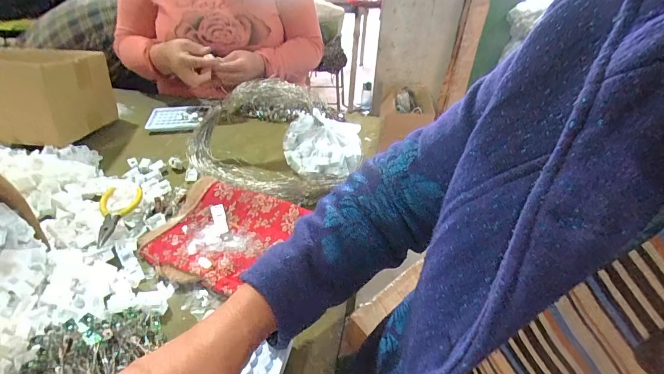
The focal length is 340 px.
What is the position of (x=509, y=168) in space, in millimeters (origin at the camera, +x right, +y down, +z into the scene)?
(109, -11, 209)

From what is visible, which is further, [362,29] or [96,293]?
[362,29]

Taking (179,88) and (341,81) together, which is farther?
(341,81)

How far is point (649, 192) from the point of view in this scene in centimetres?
14.2

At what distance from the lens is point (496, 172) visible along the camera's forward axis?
215 millimetres

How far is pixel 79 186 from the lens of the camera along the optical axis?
1.766ft

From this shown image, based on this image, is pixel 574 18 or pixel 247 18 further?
pixel 247 18

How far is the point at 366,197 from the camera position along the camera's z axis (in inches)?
12.93

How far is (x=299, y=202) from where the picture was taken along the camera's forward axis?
1.769 ft

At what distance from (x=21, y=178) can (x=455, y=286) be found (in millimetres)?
623

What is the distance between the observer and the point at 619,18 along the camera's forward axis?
16.8 centimetres

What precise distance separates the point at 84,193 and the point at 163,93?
505mm

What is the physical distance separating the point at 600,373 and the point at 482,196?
10.9 centimetres

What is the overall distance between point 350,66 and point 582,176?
2213 mm

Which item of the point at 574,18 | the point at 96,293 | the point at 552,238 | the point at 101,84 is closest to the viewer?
the point at 552,238

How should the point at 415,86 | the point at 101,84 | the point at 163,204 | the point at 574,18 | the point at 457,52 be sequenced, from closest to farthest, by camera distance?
1. the point at 574,18
2. the point at 163,204
3. the point at 101,84
4. the point at 457,52
5. the point at 415,86

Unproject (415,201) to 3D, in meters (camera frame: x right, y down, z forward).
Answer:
(0.077, 0.014, 0.315)

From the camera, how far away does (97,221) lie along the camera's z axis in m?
0.48

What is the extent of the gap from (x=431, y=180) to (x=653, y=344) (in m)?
0.17

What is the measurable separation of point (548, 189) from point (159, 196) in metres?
0.55

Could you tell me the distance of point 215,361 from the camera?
9.11 inches

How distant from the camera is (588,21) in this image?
0.19 meters

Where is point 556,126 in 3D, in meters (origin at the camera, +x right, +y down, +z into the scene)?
(0.128, -0.035, 0.195)
